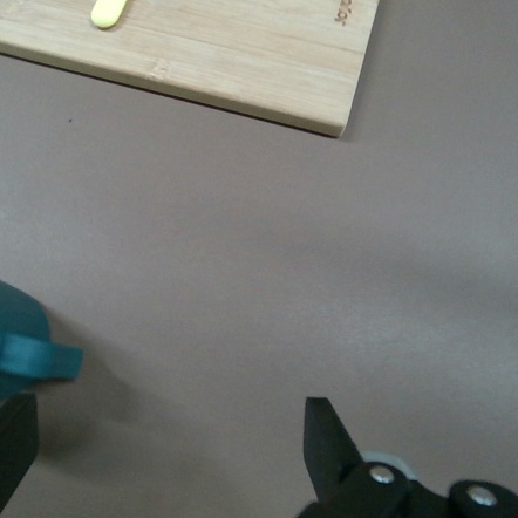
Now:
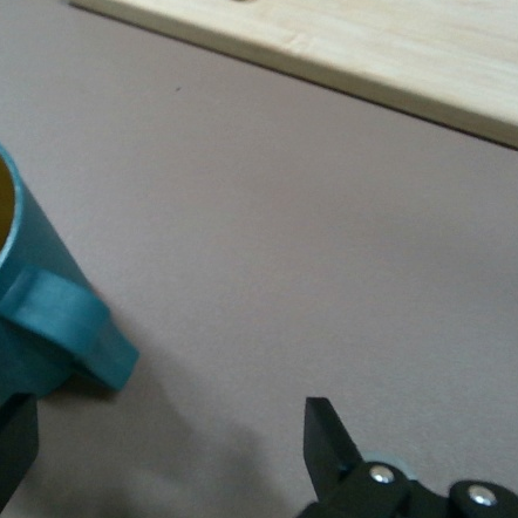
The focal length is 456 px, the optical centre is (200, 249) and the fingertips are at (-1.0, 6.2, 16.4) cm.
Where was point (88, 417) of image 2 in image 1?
[59, 394]
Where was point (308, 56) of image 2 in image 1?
[169, 81]
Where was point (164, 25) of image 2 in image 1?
[45, 59]
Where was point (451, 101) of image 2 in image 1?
[280, 108]
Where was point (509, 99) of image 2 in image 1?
[320, 101]
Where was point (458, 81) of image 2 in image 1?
[284, 89]
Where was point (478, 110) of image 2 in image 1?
[299, 114]
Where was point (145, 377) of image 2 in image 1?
[92, 360]
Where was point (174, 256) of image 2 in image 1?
[95, 268]
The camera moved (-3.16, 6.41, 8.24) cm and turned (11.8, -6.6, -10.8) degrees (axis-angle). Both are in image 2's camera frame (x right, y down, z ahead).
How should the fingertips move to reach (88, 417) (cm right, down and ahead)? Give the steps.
Match in image 1: (59, 394)
Lens distortion: small
With the camera's turn undone = (59, 394) rotated by (-11.8, 6.6, 10.8) degrees = (71, 472)
Parallax in y = 472 - 417 = 55 px
Pixels from centre = 472 - 249 = 223 px
Depth = (focal length * move down - pixels from centre * move ahead) / parallax = (456 * 6.41 - 223 * 8.24) / 55 = (2922.96 - 1837.52) / 55 = 1085.44 / 55 = 19.7 cm
Right of the camera = (x - centre x) * depth / focal length = (88 - 200) * 19.7 / 456 = -4.8 cm
Down from the camera = (y - centre y) * depth / focal length = (417 - 249) * 19.7 / 456 = 7.3 cm
From the fingertips = (right, down, depth) - fingertips = (-4.8, 7.3, 19.7) - (-1.0, 6.2, 16.4) = (-3.8, 1.1, 3.3) cm
If I closed now, would that point be between the fingertips? no
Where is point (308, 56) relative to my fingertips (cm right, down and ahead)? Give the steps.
Match in image 1: (169, 81)
Lens distortion: small
With the camera's turn undone = (169, 81) rotated by (-11.8, 6.6, 10.8) degrees = (244, 183)
Parallax in y = 183 - 56 = 127 px
Pixels from centre = 183 - 249 = -66 px
Depth = (focal length * move down - pixels from centre * move ahead) / parallax = (456 * 6.41 - (-66) * 8.24) / 127 = (2922.96 - (-543.84)) / 127 = 3466.8 / 127 = 27.3 cm
Right of the camera = (x - centre x) * depth / focal length = (308 - 200) * 27.3 / 456 = 6.5 cm
Down from the camera = (y - centre y) * depth / focal length = (56 - 249) * 27.3 / 456 = -11.6 cm
From the fingertips = (right, down, depth) - fingertips = (6.5, -11.6, 27.3) - (-1.0, 6.2, 16.4) = (7.5, -17.8, 10.9) cm
If I closed now, would that point be between the fingertips? no
